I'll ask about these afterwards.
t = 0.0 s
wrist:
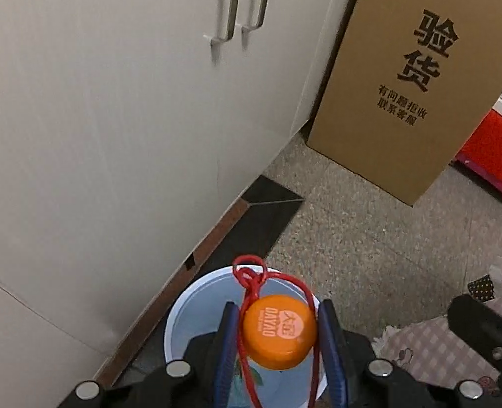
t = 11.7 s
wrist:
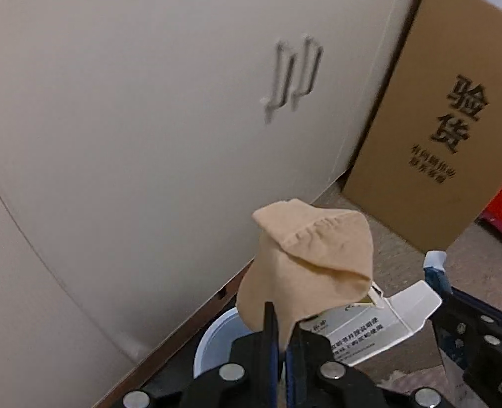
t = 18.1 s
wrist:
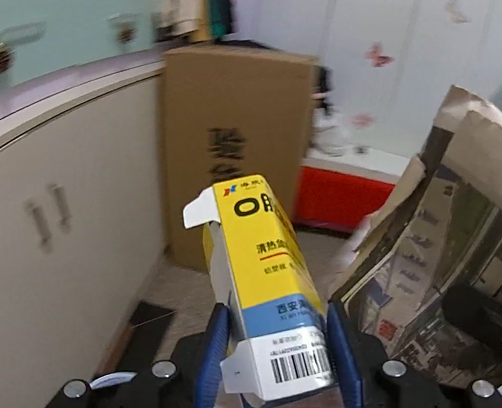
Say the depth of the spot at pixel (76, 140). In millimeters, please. It's about 564 mm away.
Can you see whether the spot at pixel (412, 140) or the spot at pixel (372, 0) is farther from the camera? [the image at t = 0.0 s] The spot at pixel (412, 140) is the farther one.
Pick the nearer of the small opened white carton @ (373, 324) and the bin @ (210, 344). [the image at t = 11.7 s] The nearer one is the small opened white carton.
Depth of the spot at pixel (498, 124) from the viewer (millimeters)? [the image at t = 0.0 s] Estimated at 842 mm.
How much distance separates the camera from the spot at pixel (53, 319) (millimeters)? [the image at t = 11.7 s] 288 mm.
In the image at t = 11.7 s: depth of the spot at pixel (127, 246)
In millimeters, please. About 344 mm.
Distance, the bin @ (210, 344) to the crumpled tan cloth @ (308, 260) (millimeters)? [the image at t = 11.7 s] ~413 mm
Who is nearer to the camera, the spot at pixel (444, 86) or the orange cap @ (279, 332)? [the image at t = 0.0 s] The closer one is the orange cap @ (279, 332).
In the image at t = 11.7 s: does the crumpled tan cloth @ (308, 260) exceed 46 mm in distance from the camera Yes.
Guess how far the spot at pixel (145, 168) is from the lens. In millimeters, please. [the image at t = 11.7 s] It's about 303 mm away.
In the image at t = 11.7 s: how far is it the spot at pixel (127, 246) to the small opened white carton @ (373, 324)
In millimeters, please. The distance is about 312 mm.
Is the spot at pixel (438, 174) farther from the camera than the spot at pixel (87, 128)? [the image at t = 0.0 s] Yes.
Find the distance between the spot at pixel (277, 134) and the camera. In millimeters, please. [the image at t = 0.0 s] Roughly 785 mm from the viewpoint.
